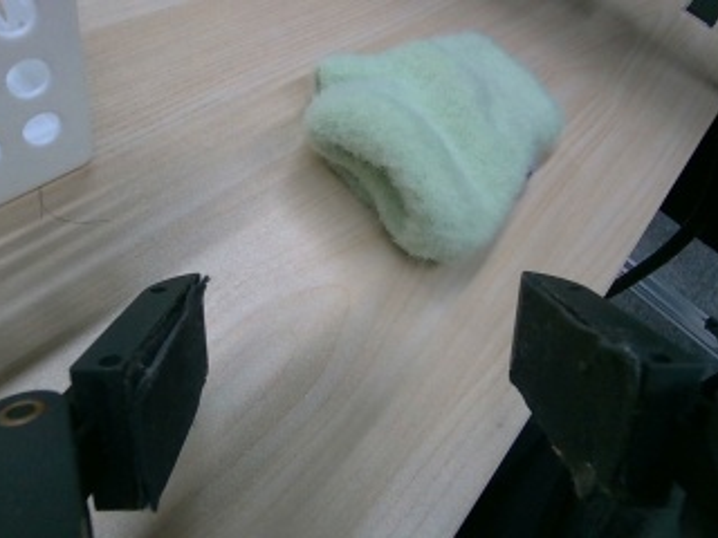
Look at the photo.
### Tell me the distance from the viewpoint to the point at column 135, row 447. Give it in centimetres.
6.3 cm.

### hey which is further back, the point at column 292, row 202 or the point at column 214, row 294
The point at column 292, row 202.

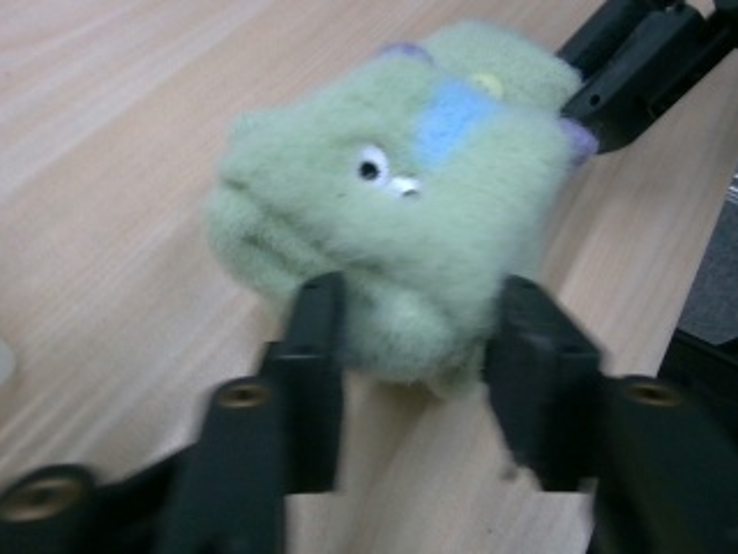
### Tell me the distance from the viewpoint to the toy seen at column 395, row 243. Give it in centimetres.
9.1 cm.

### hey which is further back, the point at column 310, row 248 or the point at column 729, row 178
The point at column 729, row 178.

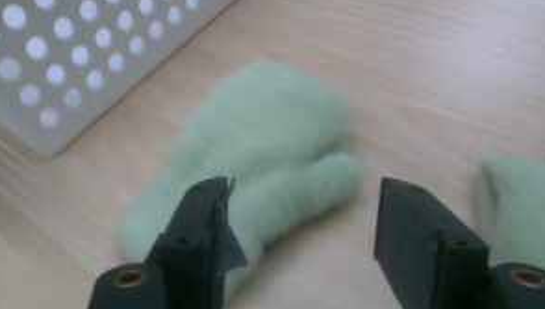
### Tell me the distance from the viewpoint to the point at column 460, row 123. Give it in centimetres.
18.9 cm.

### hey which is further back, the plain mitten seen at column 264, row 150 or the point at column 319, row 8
The point at column 319, row 8.

